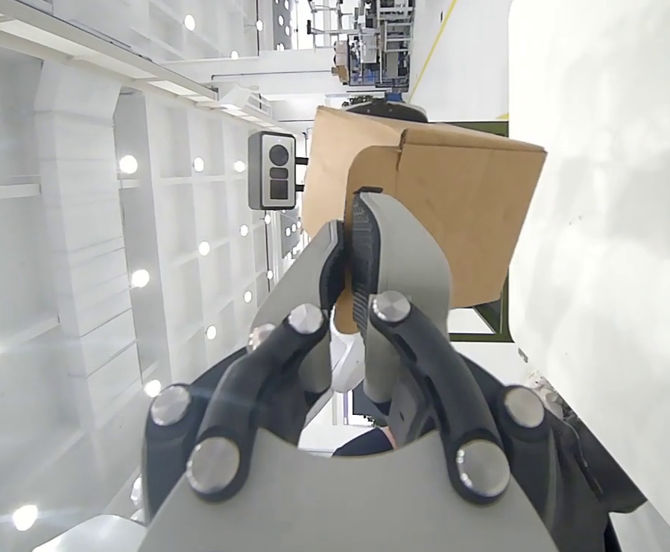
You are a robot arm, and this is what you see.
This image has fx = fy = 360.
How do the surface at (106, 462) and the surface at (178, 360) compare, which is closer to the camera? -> surface at (106, 462)
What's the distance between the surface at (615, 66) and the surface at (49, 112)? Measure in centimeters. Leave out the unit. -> 466
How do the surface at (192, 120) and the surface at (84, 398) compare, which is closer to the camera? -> surface at (84, 398)
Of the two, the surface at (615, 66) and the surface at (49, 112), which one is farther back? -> surface at (49, 112)
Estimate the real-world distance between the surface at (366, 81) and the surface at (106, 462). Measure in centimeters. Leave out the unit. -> 510
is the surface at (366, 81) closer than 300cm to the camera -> Nope.
